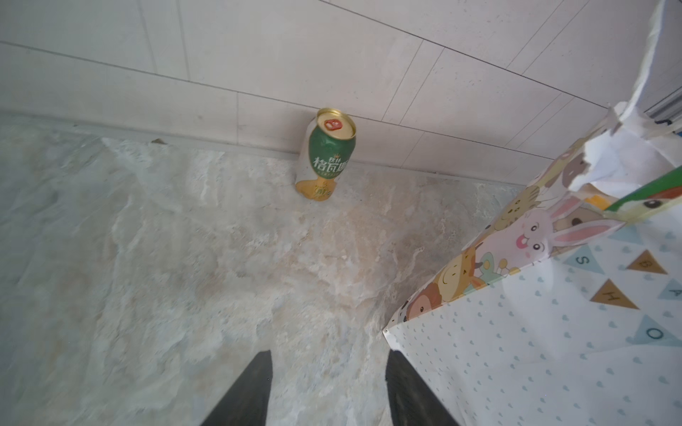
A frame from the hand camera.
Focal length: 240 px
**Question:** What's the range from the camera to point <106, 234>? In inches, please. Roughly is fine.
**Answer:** 10 in, roughly.

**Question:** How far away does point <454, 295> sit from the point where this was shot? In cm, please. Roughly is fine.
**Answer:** Looks like 19 cm.

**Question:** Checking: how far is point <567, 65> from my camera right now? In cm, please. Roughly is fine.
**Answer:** 39 cm, roughly.

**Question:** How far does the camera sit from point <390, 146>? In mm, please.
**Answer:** Looks like 471 mm.

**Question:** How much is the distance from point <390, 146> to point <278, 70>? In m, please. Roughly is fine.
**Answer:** It's about 0.25 m.

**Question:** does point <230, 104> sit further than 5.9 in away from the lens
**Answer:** yes

